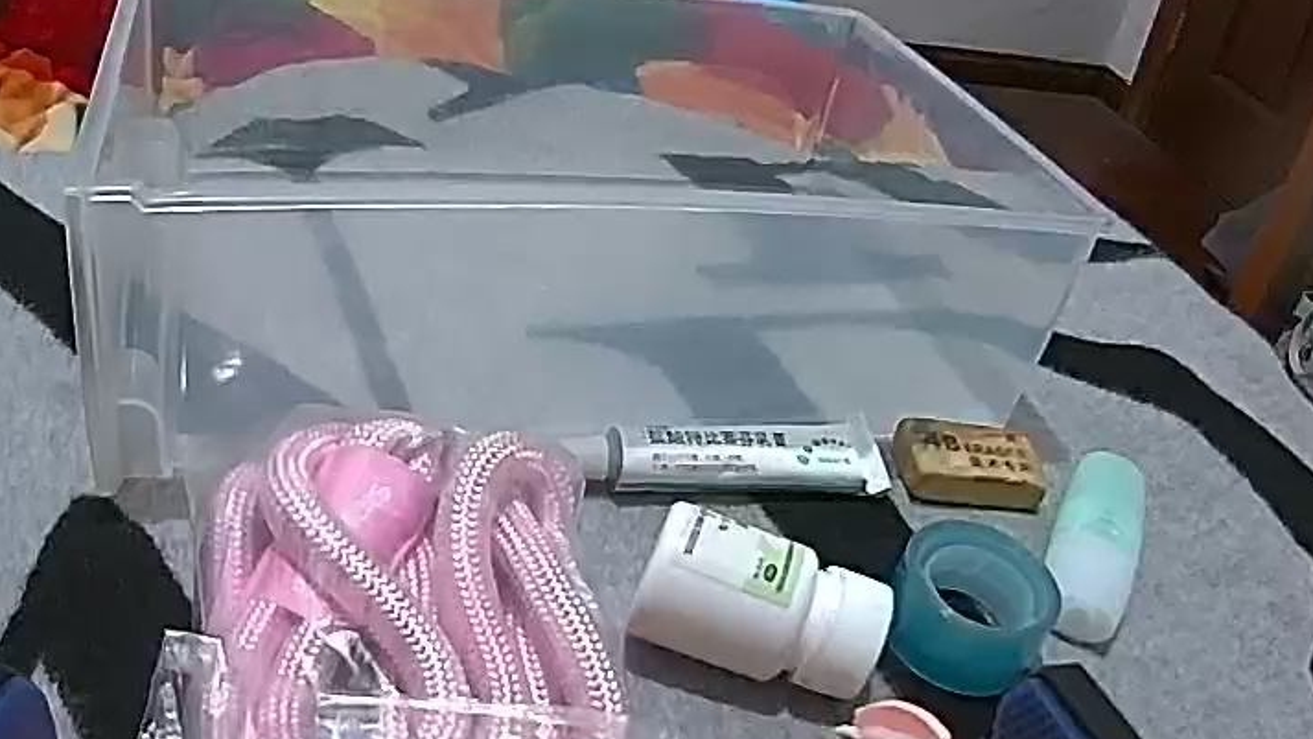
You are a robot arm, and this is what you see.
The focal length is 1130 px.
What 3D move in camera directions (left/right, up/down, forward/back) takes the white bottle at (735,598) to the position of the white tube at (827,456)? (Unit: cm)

3.6 to the right / 2.1 up / 6.5 forward

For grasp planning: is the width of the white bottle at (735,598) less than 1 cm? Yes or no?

no

